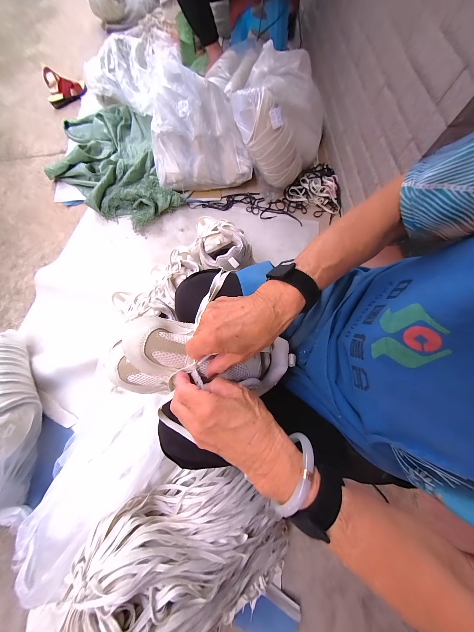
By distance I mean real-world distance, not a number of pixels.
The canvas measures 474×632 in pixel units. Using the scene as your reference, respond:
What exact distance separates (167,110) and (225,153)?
0.272 meters

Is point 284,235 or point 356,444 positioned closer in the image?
point 356,444

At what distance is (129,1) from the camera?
140.5cm

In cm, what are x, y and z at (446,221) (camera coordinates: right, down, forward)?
(20.5, -9.2, 20.1)

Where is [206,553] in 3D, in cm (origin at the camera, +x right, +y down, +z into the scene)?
(-5.6, 43.5, 37.7)

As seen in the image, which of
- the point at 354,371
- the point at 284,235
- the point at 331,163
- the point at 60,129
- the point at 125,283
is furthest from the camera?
the point at 60,129

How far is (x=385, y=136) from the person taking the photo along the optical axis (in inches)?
25.22

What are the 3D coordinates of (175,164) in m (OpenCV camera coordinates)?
(-0.256, -0.625, 0.851)

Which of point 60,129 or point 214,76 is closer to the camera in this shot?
point 214,76

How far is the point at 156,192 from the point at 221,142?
341mm

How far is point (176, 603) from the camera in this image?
1.118 ft

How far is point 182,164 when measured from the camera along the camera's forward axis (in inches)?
33.65

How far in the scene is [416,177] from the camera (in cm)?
19.9

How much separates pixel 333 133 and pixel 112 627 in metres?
1.581

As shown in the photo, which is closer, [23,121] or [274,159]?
[274,159]

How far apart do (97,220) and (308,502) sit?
3.860 feet

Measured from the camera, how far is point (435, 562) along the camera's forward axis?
0.534ft

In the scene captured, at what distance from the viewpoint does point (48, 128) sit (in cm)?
114.7

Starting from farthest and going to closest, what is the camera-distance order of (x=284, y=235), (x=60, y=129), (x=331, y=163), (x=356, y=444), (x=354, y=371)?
(x=60, y=129)
(x=331, y=163)
(x=284, y=235)
(x=356, y=444)
(x=354, y=371)

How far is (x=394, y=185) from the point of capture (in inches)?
9.28

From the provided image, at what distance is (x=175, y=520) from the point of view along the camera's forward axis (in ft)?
1.292

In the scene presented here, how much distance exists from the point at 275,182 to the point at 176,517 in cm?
111.3

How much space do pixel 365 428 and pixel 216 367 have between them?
211 mm
